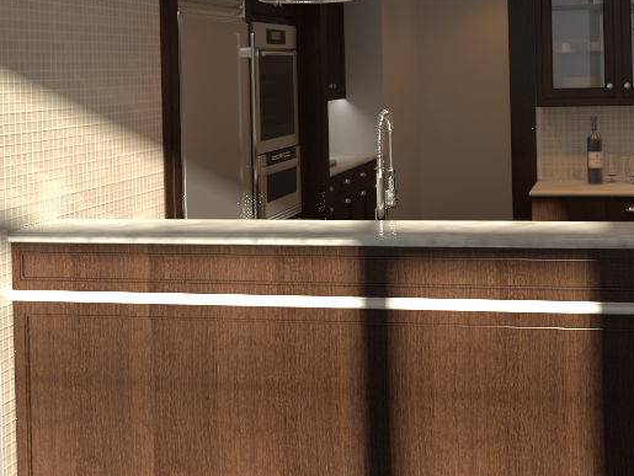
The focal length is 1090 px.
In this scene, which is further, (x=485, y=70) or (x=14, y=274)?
(x=485, y=70)

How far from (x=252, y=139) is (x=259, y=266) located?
236 cm

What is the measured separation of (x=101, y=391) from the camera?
11.7ft

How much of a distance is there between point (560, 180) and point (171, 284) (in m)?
3.35

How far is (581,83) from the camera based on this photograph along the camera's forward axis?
5895 millimetres

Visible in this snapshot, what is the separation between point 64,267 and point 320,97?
10.9ft

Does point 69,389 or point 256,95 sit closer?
point 69,389

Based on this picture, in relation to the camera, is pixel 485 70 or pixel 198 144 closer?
pixel 198 144

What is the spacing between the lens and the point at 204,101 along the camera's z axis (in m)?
5.06

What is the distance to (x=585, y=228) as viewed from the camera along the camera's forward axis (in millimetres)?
3212

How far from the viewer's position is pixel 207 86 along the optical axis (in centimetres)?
508

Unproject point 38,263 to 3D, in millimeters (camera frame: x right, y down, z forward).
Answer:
(-873, 73, 3549)

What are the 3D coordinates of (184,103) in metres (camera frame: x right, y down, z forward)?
(-0.59, -0.59, 4.83)

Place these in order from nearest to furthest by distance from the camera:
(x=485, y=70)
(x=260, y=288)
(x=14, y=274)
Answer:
(x=260, y=288) < (x=14, y=274) < (x=485, y=70)

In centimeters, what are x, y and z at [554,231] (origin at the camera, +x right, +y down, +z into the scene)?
(69, -2, 317)

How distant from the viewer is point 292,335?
335 cm

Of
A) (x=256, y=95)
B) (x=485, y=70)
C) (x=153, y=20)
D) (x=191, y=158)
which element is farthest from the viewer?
(x=485, y=70)

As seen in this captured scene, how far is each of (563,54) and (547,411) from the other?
10.4ft

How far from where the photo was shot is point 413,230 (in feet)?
10.8

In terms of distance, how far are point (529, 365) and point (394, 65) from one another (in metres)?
6.02

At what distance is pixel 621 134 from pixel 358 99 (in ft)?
9.36

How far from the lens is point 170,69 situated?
4.68 meters

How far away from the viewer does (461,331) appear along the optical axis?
3.21 metres
